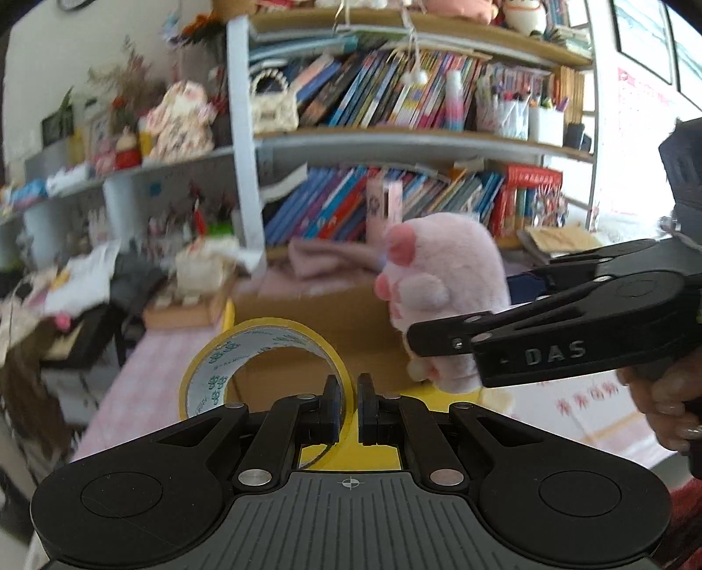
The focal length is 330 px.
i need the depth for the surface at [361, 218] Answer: About 805 millimeters.
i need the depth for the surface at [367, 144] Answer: About 874 millimeters.
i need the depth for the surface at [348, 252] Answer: About 683 millimeters.
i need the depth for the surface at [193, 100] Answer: About 549 millimeters.
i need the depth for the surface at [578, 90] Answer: About 638 millimeters.
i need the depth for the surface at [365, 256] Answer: About 678 millimeters.
